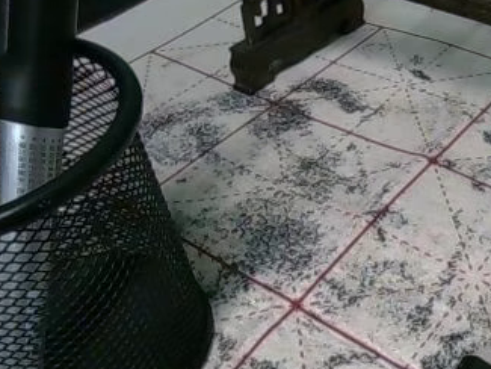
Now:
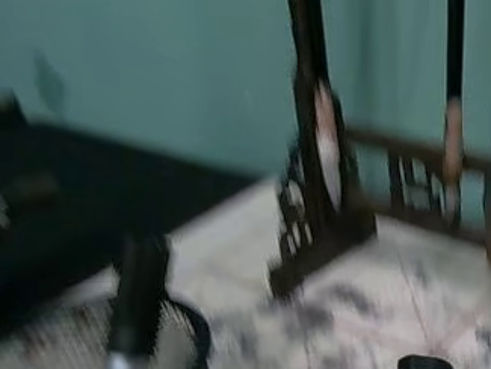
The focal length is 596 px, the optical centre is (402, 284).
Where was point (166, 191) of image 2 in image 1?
hidden
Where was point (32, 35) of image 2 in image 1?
out of view
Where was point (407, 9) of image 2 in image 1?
out of view
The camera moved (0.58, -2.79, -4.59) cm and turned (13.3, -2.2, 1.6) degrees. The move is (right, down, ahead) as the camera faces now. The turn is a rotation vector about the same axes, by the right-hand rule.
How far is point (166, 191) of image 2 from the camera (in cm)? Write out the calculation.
Match in image 1: hidden, so can't triangulate
Depth by eye: about 50.6 cm
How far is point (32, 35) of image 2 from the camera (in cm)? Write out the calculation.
Match in image 1: out of view, so can't triangulate
Depth by eye: about 64.8 cm
